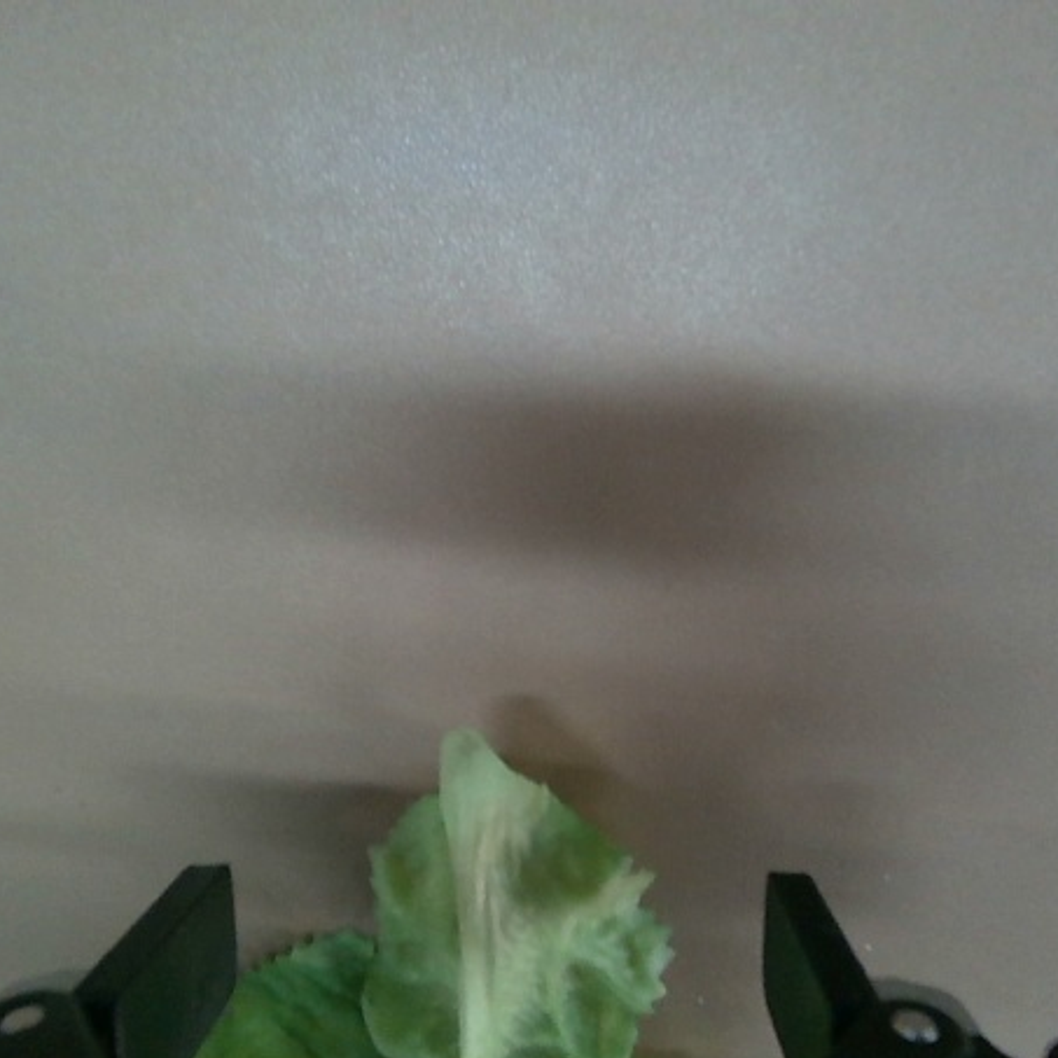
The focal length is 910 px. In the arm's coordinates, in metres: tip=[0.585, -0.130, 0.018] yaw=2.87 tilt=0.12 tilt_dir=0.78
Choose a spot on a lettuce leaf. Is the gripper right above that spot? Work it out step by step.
Lettuce leaf: pixel (505, 982)
Going straight down, the gripper lands at: (506, 893)
Error right in the picture ≈ -0.001 m
Error up in the picture ≈ -0.019 m
Picture right, in the arm's axes = (cos(yaw), sin(yaw)) = (cos(2.87), sin(2.87)) = (-0.963, 0.268)
Picture up, in the arm's axes = (-sin(yaw), cos(yaw)) = (-0.268, -0.963)
Move = error right × picture right + error up × picture up = -0.001 × (-0.963, 0.268) + (-0.019) × (-0.268, -0.963) = (0.006, 0.018) m
Target = tip + move = (0.585, -0.130) + (0.006, 0.018) = (0.591, -0.112) m
Length of the move = √(0.006² + 0.018²) = 0.019 m
Lined up (within 0.02 m)? 0.019 < 0.02, so yes
